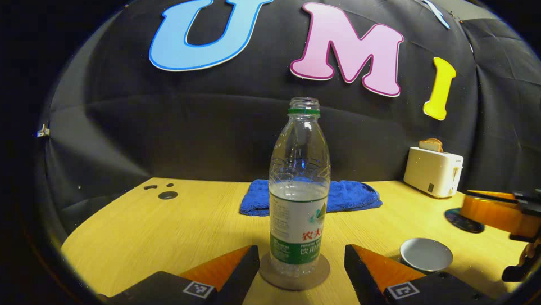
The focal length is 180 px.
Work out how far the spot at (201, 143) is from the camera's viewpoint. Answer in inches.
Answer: I'd say 18.0 in.
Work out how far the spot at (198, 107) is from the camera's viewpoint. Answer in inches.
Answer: I'd say 16.5 in.
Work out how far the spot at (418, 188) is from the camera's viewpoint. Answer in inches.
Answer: I'd say 18.6 in.
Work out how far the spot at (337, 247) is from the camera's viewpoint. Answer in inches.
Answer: I'd say 9.2 in.
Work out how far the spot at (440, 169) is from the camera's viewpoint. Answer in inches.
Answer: I'd say 15.0 in.
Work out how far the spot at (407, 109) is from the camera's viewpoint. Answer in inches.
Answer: I'd say 18.2 in.
